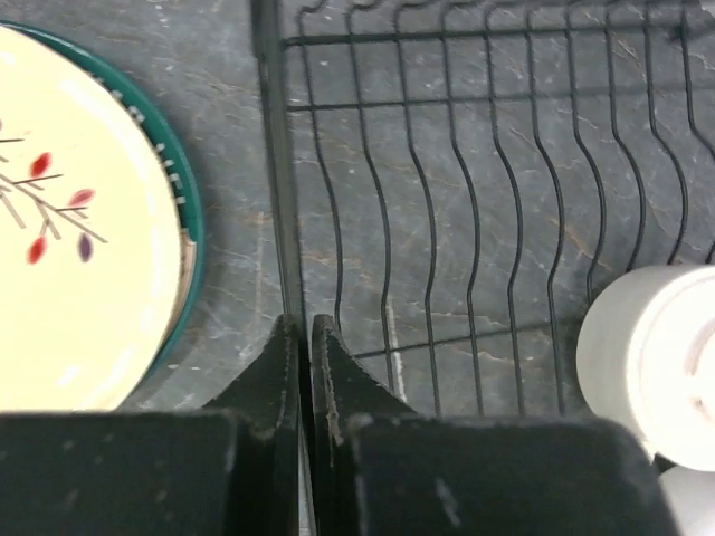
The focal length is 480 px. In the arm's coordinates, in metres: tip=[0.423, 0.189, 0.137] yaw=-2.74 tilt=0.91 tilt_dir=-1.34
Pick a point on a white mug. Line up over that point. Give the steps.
White mug: at (684, 343)
Spot straight below the gripper: (264, 300)
Gap right in the picture ~ 0.207 m
Gap up in the picture ~ -0.021 m
Picture right, in the arm's axes = (cos(yaw), sin(yaw)) = (cos(-2.74), sin(-2.74)) = (-0.920, -0.391)
Picture up, in the arm's axes = (-sin(yaw), cos(yaw)) = (0.391, -0.920)
Move = gap right * picture right + gap up * picture up = 0.207 * (-0.920, -0.391) + (-0.021) * (0.391, -0.920) = (-0.199, -0.062) m
New position = tip + move = (0.423, 0.189) + (-0.199, -0.062) = (0.224, 0.127) m
Distance to move = sqrt((-0.199)**2 + (-0.062)**2) = 0.208 m
Already lined up (within 0.02 m)? 0.208 >= 0.02, so no
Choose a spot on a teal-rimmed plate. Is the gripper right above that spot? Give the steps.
Teal-rimmed plate: at (114, 80)
Spot straight below the gripper: (264, 300)
Gap right in the picture ~ -0.076 m
Gap up in the picture ~ 0.108 m
Picture right, in the arm's axes = (cos(yaw), sin(yaw)) = (cos(-2.74), sin(-2.74)) = (-0.920, -0.391)
Picture up, in the arm's axes = (-sin(yaw), cos(yaw)) = (0.391, -0.920)
Move = gap right * picture right + gap up * picture up = -0.076 * (-0.920, -0.391) + 0.108 * (0.391, -0.920) = (0.112, -0.070) m
New position = tip + move = (0.423, 0.189) + (0.112, -0.070) = (0.535, 0.119) m
Distance to move = sqrt(0.112**2 + (-0.070)**2) = 0.132 m
Lined up (within 0.02 m)? 0.132 >= 0.02, so no
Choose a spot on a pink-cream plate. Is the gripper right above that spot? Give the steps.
Pink-cream plate: at (12, 246)
Spot straight below the gripper: (264, 300)
Gap right in the picture ~ -0.119 m
Gap up in the picture ~ 0.028 m
Picture right, in the arm's axes = (cos(yaw), sin(yaw)) = (cos(-2.74), sin(-2.74)) = (-0.920, -0.391)
Picture up, in the arm's axes = (-sin(yaw), cos(yaw)) = (0.391, -0.920)
Move = gap right * picture right + gap up * picture up = -0.119 * (-0.920, -0.391) + 0.028 * (0.391, -0.920) = (0.120, 0.021) m
New position = tip + move = (0.423, 0.189) + (0.120, 0.021) = (0.543, 0.210) m
Distance to move = sqrt(0.120**2 + 0.021**2) = 0.122 m
Lined up (within 0.02 m)? 0.122 >= 0.02, so no
